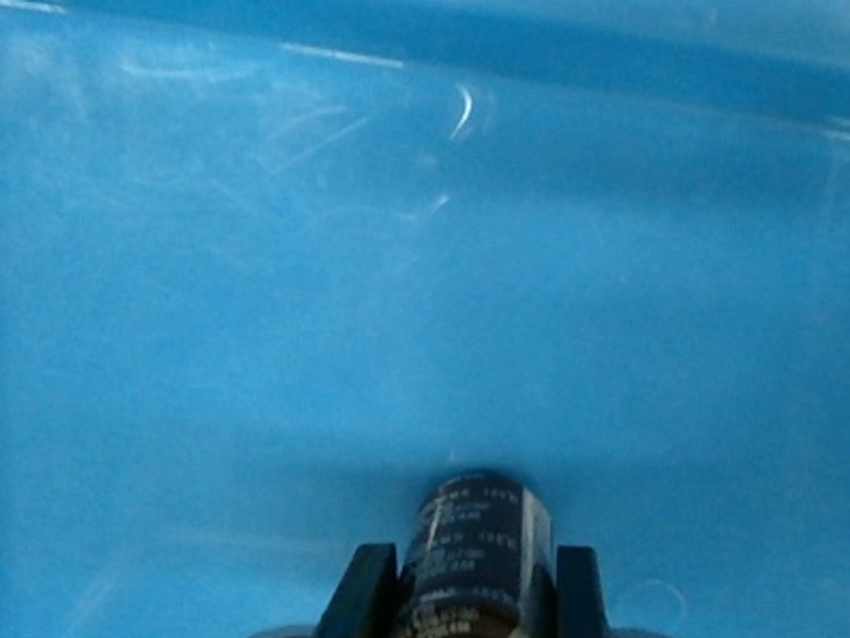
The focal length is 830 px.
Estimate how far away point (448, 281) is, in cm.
16.4
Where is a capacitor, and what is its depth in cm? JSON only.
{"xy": [472, 585], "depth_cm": 13.4}
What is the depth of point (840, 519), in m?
0.18
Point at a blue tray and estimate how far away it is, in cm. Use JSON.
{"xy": [476, 217], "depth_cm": 16.0}
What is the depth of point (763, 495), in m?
0.18
